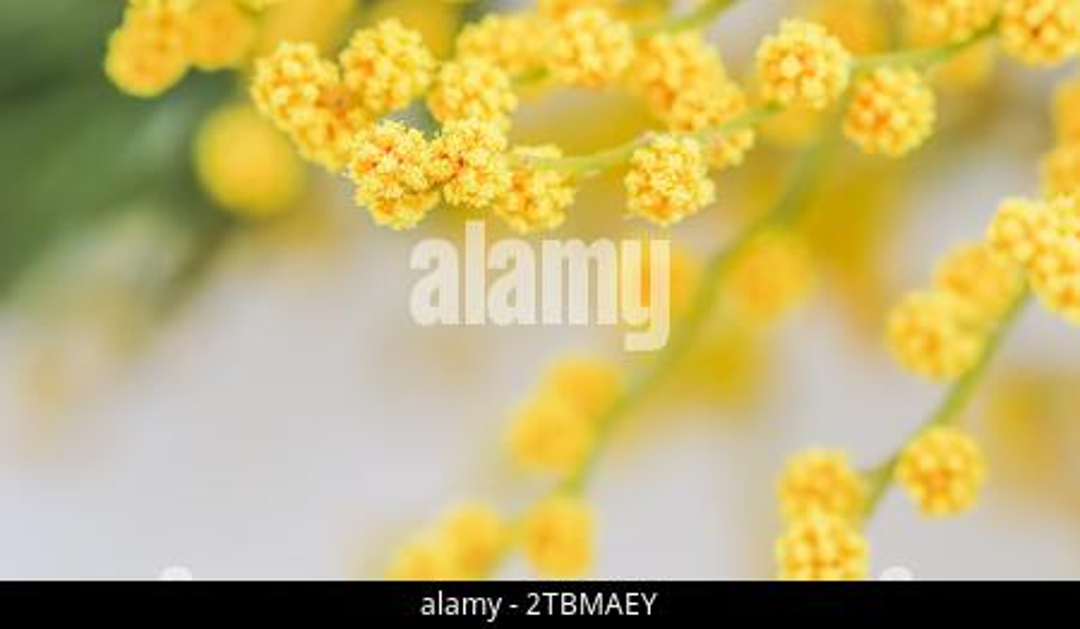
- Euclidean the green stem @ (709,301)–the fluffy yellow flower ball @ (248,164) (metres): 0.043
